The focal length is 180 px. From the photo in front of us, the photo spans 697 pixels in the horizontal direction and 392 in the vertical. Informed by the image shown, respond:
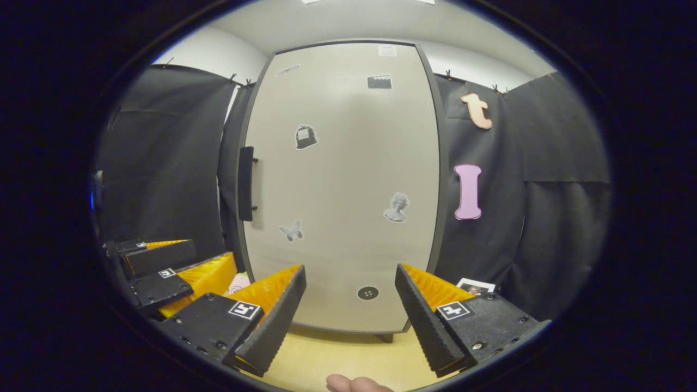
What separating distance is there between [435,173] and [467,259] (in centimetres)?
83.4

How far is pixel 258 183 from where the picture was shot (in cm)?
29.4

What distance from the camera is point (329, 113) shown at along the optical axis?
26.8cm

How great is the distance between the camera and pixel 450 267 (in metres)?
0.766

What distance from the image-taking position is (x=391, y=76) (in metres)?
0.245

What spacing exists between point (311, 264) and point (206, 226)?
805 mm

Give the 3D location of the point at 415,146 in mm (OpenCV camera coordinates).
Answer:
(105, -98, 252)

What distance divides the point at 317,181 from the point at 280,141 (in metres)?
0.113

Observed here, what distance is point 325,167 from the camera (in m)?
0.277

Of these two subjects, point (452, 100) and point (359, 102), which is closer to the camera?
point (359, 102)

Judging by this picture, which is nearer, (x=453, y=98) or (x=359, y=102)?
(x=359, y=102)

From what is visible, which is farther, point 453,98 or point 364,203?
point 453,98

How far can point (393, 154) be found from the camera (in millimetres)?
260

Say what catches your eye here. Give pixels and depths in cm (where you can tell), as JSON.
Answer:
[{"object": "small photo card", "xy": [476, 286], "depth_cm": 70.3}, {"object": "white ceiling", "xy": [337, 22]}]

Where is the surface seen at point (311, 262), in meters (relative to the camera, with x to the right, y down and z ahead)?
(-0.071, 0.131, 0.297)

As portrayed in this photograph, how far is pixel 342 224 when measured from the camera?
0.283 metres

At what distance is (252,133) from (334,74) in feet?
0.706

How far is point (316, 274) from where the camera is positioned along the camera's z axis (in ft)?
0.982
